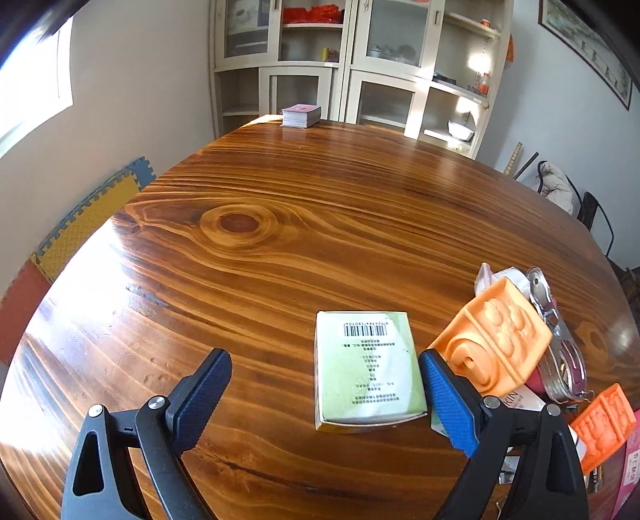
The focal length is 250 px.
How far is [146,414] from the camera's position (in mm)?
57

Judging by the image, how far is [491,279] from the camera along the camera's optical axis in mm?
149

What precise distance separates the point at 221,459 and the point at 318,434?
2.23 inches

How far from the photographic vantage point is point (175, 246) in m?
0.196

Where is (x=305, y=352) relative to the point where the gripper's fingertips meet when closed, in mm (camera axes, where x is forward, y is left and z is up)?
(16, 11, -8)

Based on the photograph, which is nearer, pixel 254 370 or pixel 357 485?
pixel 357 485

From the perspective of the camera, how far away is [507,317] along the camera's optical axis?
108 mm

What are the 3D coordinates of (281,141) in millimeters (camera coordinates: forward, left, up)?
(376, 74, 246)

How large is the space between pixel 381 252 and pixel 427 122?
157.1 centimetres

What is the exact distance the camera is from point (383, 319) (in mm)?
112

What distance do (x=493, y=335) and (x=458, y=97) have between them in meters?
1.713

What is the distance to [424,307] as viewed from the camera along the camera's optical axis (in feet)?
0.577

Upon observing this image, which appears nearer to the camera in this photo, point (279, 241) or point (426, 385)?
point (426, 385)

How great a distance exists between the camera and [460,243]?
0.231 metres

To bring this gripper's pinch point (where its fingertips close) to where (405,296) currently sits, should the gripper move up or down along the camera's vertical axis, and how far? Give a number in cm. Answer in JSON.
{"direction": "up", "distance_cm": 2.4}

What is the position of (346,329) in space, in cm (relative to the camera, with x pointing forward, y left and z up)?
(10.9, -1.0, -2.1)

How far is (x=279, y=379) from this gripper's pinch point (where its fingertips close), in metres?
0.034

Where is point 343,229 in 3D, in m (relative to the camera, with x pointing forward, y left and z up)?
(0.225, -0.018, 0.049)

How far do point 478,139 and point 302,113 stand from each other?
1.239 metres

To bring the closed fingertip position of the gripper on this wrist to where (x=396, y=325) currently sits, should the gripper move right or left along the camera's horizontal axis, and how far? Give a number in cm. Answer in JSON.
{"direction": "right", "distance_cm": 3.4}

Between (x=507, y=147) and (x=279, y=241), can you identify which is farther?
(x=507, y=147)

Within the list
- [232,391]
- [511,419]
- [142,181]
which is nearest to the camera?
[511,419]

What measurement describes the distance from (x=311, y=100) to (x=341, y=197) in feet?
4.487

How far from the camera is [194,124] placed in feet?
3.664

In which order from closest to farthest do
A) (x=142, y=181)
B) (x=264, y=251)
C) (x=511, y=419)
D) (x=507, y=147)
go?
(x=511, y=419), (x=264, y=251), (x=142, y=181), (x=507, y=147)

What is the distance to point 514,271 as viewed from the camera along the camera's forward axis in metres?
0.160

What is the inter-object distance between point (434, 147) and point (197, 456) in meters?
0.624
